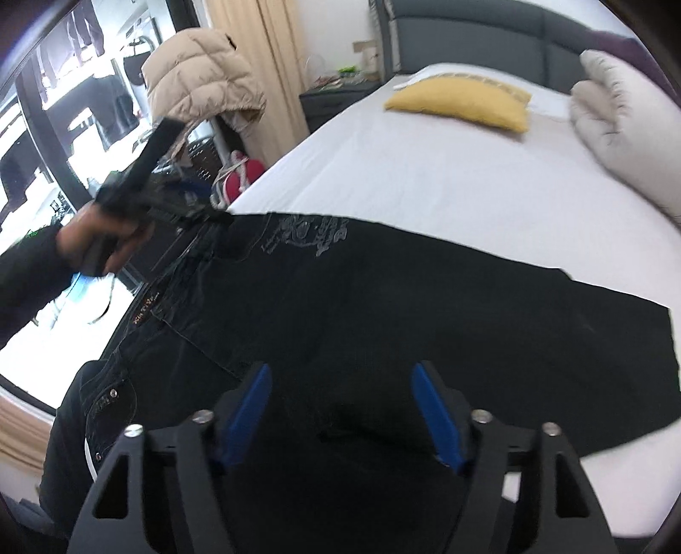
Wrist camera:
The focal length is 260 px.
(1) From the camera, how far is the spot at [372, 85]? I need it in centimetres. Roughly is fine. Spell it out.
Solution: one hundred twenty-eight centimetres
(2) Which one's further back, the spot at [337, 208] or the spot at [186, 96]?
Solution: the spot at [186, 96]
(3) From where this photo was taken, how far away is the spot at [296, 301]? I need it in centimetres. Roughly is fine. Spell it out.
Solution: twenty-four centimetres
(4) Less than 10 centimetres from the camera: is that where the spot at [413, 440] is?
Solution: no
